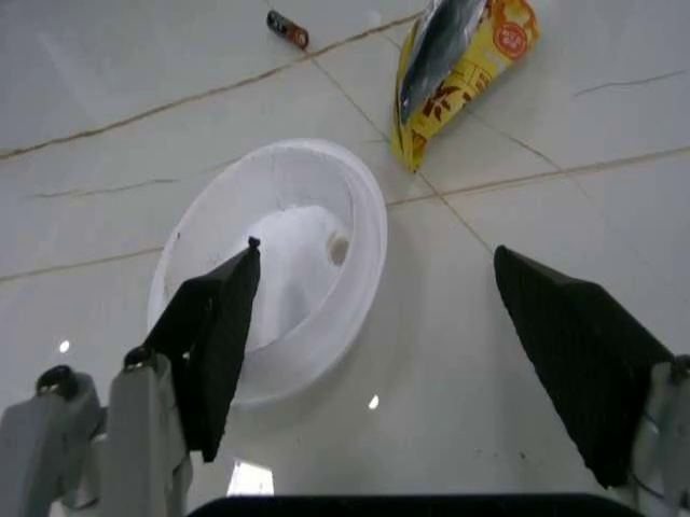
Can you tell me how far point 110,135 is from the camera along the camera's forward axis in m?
0.254

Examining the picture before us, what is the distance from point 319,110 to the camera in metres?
0.206

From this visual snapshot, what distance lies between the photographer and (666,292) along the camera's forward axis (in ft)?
0.374

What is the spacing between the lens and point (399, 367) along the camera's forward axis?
0.124 m

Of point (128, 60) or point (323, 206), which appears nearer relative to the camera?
point (323, 206)

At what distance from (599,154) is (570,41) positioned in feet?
0.215

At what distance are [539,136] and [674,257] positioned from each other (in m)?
0.062

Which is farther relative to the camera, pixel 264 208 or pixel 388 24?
pixel 388 24

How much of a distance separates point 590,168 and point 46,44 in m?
0.515

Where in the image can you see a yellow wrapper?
(458, 66)

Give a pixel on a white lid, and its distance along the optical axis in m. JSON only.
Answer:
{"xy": [283, 260], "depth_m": 0.172}

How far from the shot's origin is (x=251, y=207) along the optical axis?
183 mm

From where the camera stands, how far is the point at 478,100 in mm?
177

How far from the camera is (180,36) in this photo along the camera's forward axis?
0.306 metres

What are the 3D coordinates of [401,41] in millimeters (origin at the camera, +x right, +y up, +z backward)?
(38, 104, -218)

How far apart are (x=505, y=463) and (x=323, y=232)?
0.105m

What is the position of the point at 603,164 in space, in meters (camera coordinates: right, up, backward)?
(0.108, 0.030, -0.142)

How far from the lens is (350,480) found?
0.111 meters

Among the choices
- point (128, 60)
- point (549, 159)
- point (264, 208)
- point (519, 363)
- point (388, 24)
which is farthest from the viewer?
point (128, 60)
